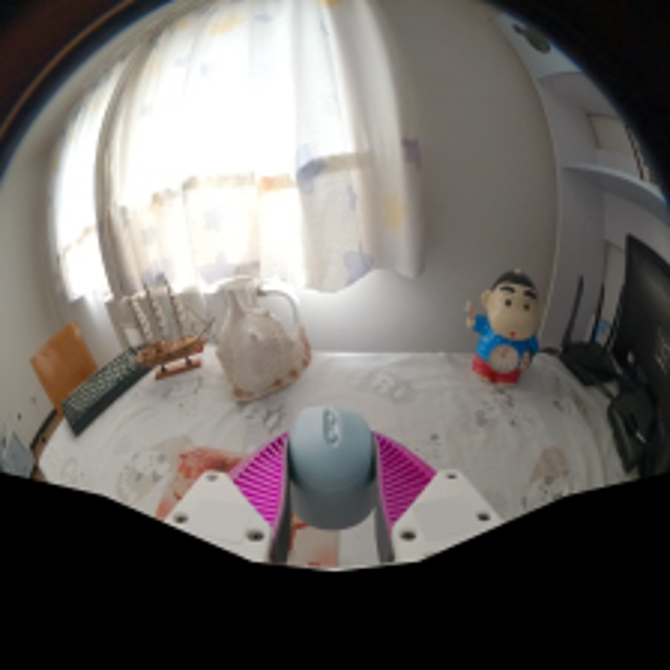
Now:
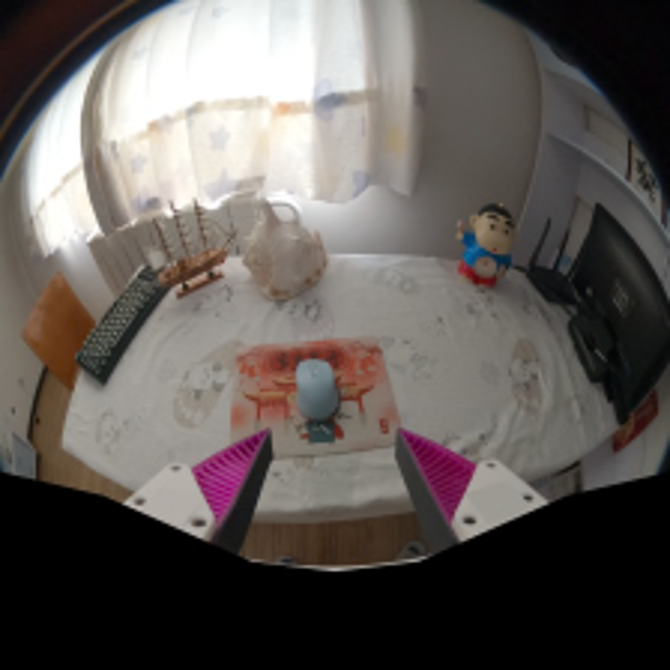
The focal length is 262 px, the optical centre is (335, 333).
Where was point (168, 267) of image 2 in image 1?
[145, 347]
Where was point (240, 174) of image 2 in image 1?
[237, 258]
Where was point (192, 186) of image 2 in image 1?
[190, 267]
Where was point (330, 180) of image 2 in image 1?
[319, 266]
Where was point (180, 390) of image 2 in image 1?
[127, 467]
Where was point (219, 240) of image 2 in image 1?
[196, 328]
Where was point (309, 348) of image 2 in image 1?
hidden
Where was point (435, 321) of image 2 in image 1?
[426, 439]
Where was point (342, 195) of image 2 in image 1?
[333, 282]
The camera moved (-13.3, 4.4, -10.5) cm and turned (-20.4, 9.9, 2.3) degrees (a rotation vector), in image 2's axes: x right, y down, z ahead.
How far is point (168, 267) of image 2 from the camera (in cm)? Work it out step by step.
Same point in image 1: (145, 347)
Lens distortion: too large to triangulate
Estimated depth ≈ 49.0 cm
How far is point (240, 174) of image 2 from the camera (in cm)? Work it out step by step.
Same point in image 1: (237, 258)
Lens distortion: too large to triangulate
Estimated depth ≈ 66.9 cm
